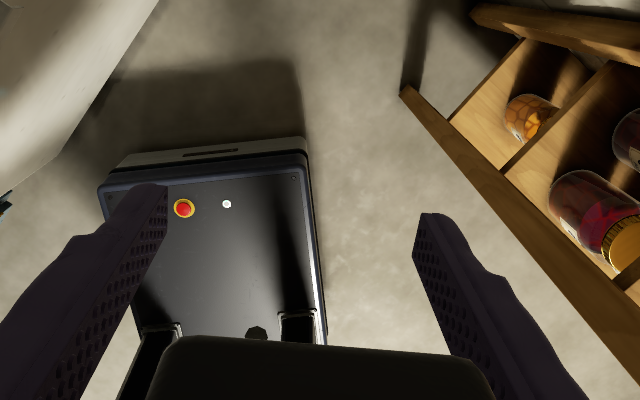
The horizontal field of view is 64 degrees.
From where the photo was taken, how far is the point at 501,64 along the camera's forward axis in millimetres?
1041

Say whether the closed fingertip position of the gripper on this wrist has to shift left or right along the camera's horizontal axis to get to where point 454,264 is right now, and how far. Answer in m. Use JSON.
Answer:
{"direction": "right", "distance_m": 0.044}

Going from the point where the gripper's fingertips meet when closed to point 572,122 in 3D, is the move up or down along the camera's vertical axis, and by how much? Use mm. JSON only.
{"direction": "up", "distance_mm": 122}

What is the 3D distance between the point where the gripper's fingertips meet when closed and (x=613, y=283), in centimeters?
42.0

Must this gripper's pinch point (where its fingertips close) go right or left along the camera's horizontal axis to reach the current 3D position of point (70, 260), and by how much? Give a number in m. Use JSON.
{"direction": "left", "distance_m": 0.047}

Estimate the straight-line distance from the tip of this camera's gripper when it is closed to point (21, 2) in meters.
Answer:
0.578

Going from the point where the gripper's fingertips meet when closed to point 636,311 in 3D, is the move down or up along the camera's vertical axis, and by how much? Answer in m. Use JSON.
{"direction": "down", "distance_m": 0.085}

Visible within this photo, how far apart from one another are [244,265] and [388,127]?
0.531 metres

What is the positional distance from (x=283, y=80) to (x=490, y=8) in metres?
0.525

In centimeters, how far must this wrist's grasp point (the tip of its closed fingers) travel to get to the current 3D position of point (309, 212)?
103.4

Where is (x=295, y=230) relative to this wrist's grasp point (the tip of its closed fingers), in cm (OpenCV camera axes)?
(-5.0, 6.5, 104.8)

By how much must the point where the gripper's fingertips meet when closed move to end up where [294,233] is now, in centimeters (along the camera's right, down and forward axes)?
(-5.2, 7.2, 105.1)

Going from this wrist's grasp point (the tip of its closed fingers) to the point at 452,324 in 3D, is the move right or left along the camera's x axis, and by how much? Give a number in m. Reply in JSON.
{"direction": "right", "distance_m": 0.041}

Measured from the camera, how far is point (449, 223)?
161 millimetres

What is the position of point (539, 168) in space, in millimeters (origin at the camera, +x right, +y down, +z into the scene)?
(336, -48, 786)

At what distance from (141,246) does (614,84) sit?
78.5 cm

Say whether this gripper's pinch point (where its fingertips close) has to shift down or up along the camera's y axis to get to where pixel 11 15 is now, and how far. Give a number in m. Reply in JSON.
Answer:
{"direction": "up", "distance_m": 0.181}

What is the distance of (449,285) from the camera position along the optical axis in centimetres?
13.5

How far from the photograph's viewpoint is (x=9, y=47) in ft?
2.079

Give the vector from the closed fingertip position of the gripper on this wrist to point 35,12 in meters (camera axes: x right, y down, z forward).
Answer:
(-0.342, -0.238, 0.466)
